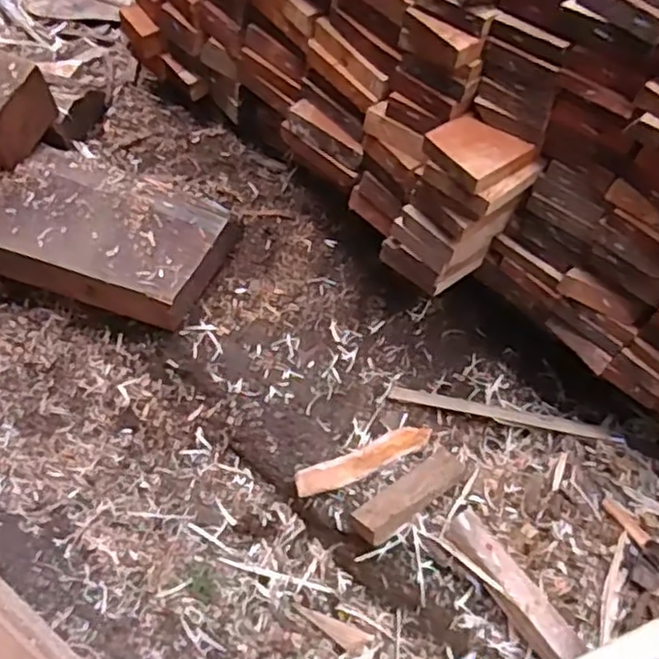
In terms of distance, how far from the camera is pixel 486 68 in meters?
0.99

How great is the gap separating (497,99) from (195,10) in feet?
2.47

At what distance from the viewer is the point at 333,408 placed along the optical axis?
4.167ft

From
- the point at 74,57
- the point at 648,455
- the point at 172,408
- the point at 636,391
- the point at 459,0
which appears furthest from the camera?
the point at 74,57

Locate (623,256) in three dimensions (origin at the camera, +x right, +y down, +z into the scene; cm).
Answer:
(42.8, -10.7, 98.7)

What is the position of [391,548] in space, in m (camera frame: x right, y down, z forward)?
(0.100, 0.354, 1.123)

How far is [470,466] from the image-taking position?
1220mm

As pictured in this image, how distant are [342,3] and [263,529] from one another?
906mm

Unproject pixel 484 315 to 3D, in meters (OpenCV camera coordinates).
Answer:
(0.318, -0.029, 1.401)

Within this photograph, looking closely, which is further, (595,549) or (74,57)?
(74,57)

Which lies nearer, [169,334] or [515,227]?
[515,227]

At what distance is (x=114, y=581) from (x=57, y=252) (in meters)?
0.63

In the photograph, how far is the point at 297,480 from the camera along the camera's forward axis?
1165 millimetres

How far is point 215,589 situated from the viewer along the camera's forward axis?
3.757 ft

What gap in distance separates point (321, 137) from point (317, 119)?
33 millimetres

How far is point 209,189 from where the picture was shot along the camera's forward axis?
153.0cm

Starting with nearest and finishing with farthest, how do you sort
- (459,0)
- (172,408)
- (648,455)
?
(459,0) → (648,455) → (172,408)

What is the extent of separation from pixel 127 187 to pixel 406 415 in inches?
29.12

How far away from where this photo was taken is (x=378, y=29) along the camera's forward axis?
3.510 ft

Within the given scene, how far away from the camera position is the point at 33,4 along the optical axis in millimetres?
1842

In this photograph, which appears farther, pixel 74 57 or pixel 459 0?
pixel 74 57

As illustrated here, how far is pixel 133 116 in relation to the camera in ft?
5.41

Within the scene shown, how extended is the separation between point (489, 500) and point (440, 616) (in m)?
0.20
